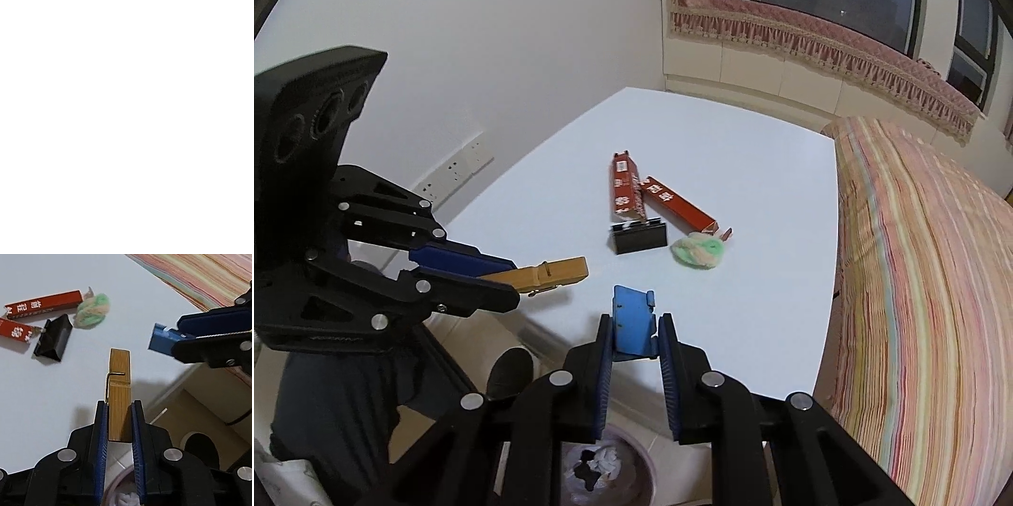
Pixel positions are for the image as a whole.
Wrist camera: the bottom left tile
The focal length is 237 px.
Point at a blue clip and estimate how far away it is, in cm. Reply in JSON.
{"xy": [161, 339], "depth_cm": 15.3}
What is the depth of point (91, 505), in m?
0.066
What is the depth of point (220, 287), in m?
0.461
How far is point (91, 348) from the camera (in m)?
0.212
